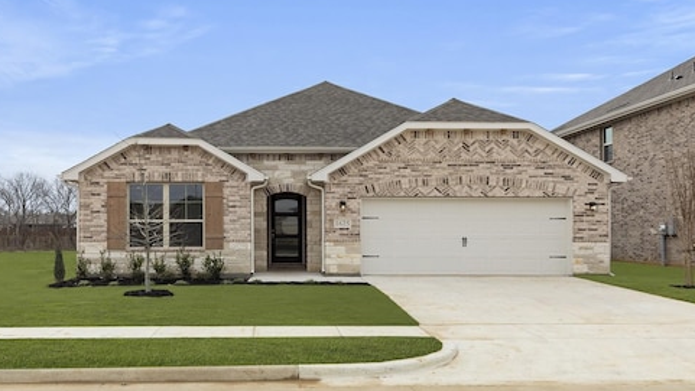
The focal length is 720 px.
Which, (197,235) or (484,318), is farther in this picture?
(197,235)

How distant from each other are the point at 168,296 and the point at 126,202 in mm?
5351

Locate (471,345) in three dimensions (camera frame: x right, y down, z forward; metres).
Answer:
(1.74, 2.11, 10.15)

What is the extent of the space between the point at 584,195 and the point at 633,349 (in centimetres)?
1150

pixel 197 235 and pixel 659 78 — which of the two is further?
pixel 659 78

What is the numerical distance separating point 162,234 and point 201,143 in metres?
2.76

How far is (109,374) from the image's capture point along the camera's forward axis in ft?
26.6

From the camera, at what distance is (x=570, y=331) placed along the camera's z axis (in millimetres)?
11398

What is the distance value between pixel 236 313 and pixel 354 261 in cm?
809

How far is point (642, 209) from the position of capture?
86.1ft

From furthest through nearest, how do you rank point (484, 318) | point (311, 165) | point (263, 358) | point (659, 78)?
point (659, 78), point (311, 165), point (484, 318), point (263, 358)

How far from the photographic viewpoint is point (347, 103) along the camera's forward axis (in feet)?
87.1

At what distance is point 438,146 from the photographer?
2076cm

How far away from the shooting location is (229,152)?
22.1 metres

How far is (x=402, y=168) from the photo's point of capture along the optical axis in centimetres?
2065

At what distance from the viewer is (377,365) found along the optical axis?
8.49 meters

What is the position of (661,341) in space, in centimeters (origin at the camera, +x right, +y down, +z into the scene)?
(457, 212, 1054)

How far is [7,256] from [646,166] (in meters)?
28.5

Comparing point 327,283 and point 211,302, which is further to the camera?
point 327,283

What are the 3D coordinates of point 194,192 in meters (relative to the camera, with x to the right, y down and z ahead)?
(-4.30, -0.08, 20.37)

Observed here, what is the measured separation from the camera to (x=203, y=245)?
66.3 ft

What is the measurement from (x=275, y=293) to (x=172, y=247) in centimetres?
522

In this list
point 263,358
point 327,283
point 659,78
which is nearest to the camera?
point 263,358
